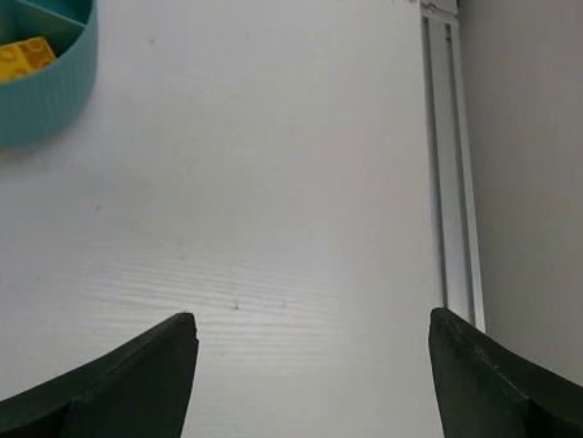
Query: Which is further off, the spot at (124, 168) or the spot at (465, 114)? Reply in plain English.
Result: I'd go with the spot at (465, 114).
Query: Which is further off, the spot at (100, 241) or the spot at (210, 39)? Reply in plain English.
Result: I'd go with the spot at (210, 39).
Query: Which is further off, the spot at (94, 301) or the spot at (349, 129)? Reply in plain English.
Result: I'd go with the spot at (349, 129).
